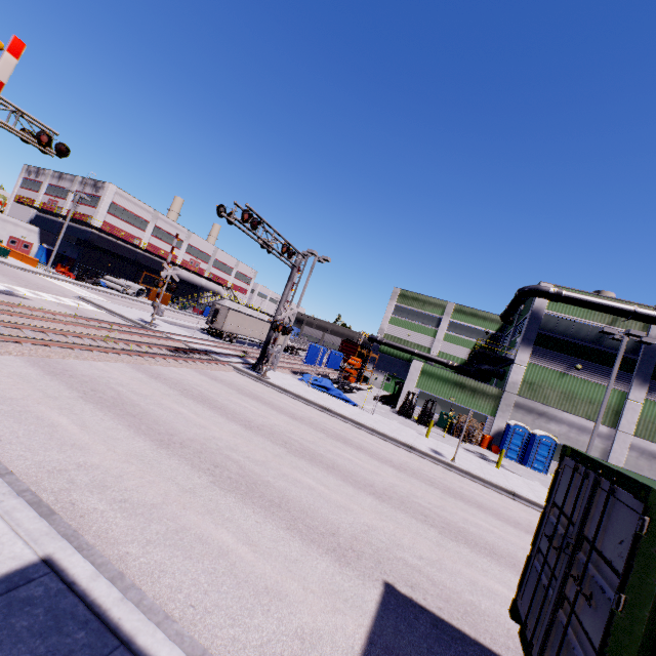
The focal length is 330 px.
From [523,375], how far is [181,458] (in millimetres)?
28448

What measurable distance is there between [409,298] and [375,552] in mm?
43878

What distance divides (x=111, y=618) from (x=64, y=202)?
6802cm

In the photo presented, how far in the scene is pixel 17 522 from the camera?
4.21 m

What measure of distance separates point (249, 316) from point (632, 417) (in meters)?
37.7

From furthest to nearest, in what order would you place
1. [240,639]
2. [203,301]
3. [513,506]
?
[203,301] → [513,506] → [240,639]

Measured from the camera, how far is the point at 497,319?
144 feet

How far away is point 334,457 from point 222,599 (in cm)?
765

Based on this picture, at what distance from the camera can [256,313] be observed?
259 ft

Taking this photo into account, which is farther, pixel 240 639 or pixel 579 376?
pixel 579 376

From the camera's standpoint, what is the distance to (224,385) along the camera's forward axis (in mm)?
16609

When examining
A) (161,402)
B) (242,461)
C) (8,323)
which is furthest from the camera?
(8,323)

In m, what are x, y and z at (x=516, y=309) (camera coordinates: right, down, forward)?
(18.92, -1.91, 33.00)

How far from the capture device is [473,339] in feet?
146

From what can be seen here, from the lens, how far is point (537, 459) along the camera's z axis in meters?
24.9

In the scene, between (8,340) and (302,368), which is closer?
(8,340)

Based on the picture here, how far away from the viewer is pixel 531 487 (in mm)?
17875

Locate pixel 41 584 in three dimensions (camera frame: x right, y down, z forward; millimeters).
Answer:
(-3132, 2807, 3586)

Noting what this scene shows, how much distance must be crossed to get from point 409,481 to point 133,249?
2346 inches

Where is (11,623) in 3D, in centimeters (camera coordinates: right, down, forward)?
(-302, 283, 313)

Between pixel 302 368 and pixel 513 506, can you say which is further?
pixel 302 368

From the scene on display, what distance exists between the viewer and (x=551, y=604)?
140 inches

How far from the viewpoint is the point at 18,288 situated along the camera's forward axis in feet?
74.7
